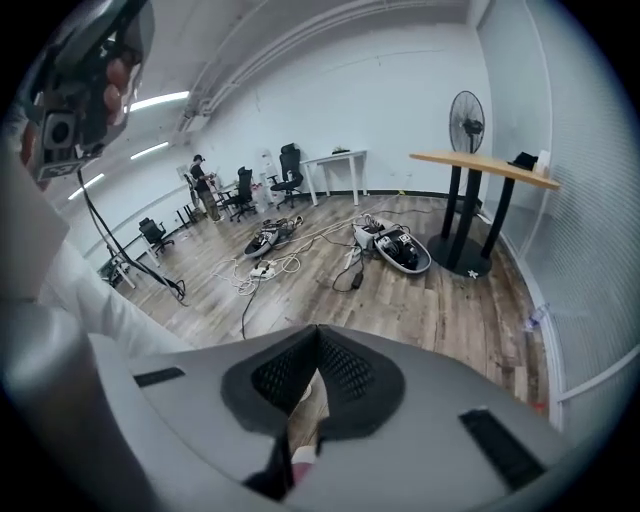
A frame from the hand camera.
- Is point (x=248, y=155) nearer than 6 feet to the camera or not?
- no
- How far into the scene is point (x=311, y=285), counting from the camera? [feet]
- 4 feet
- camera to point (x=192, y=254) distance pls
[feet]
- 7 feet
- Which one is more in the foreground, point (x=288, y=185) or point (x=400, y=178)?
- point (x=400, y=178)
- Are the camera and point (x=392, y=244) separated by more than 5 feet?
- no
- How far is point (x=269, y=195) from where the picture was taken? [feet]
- 11 feet
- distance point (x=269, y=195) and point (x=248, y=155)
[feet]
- 4 feet
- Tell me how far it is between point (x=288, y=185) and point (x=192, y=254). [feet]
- 7 feet
